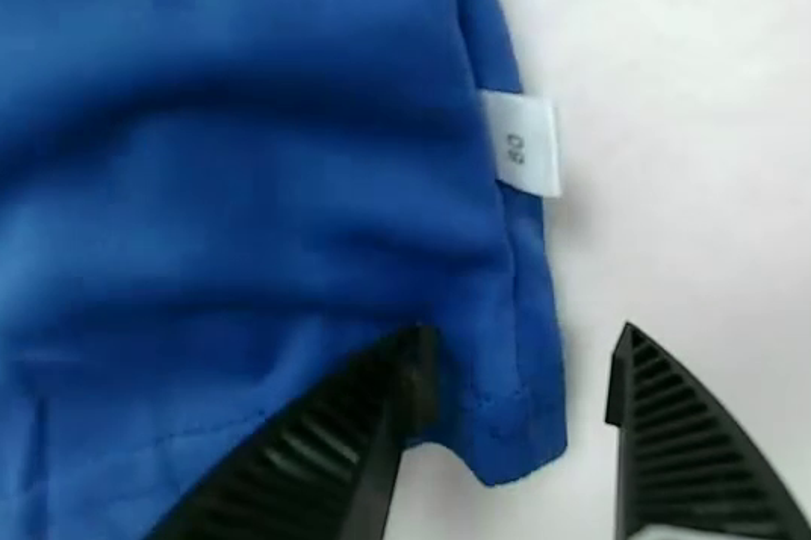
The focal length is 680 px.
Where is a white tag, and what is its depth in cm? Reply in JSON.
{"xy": [524, 148], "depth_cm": 12.1}
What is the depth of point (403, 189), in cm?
12.0
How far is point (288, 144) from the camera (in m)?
0.117
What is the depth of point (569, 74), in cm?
12.0
